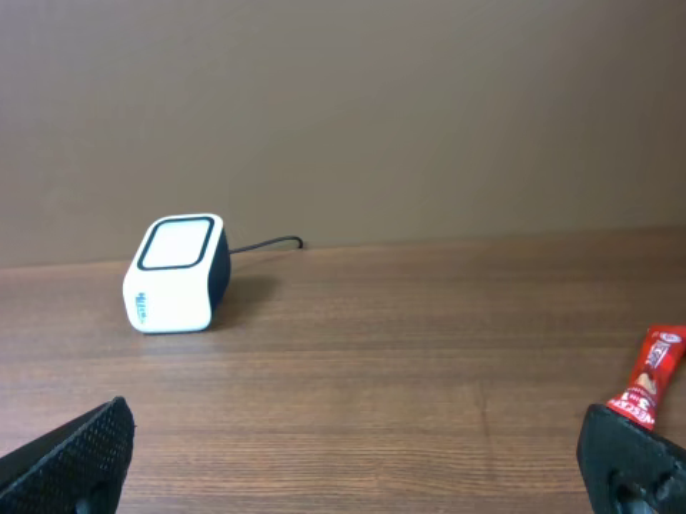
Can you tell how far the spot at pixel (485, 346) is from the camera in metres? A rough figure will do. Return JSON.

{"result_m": 0.41}

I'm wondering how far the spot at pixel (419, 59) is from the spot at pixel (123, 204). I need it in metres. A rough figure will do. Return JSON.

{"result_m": 0.43}

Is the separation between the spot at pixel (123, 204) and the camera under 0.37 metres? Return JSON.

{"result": false}

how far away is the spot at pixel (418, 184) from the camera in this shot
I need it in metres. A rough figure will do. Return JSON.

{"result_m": 0.60}

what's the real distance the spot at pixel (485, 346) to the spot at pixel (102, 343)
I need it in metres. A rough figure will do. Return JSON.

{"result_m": 0.38}

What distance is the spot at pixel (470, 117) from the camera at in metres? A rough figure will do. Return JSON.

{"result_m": 0.56}

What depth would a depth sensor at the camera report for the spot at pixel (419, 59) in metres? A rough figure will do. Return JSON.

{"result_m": 0.53}

